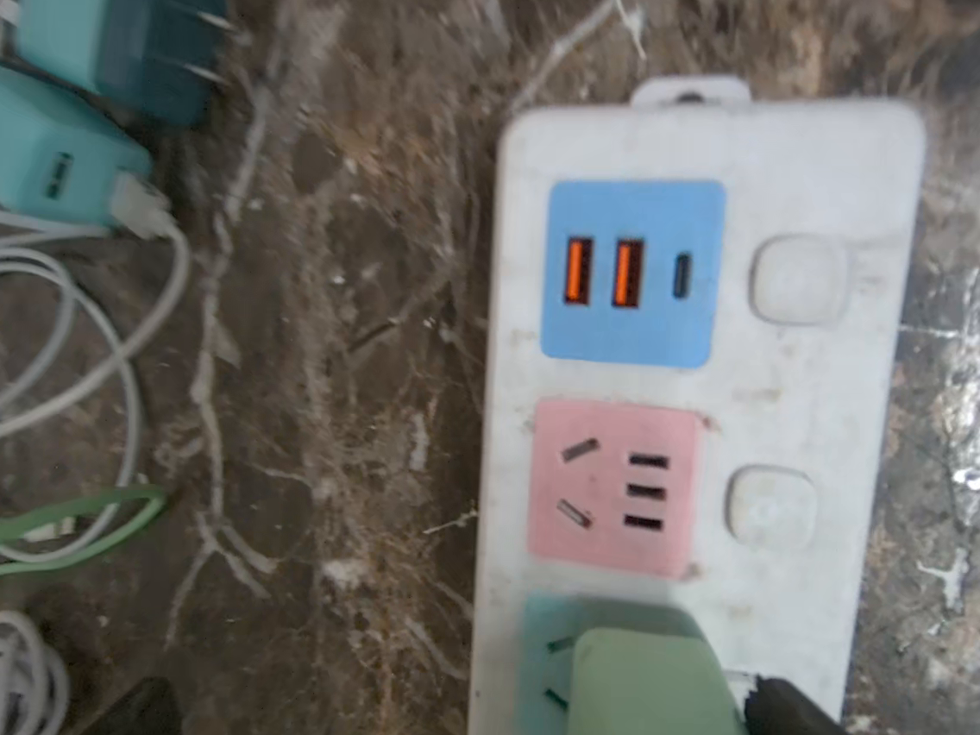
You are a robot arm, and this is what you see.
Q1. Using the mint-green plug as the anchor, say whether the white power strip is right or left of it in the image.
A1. Right.

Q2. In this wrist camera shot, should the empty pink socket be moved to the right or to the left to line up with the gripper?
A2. Left.

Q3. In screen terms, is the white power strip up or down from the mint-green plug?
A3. Up.

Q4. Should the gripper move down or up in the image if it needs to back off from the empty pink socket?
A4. Down.

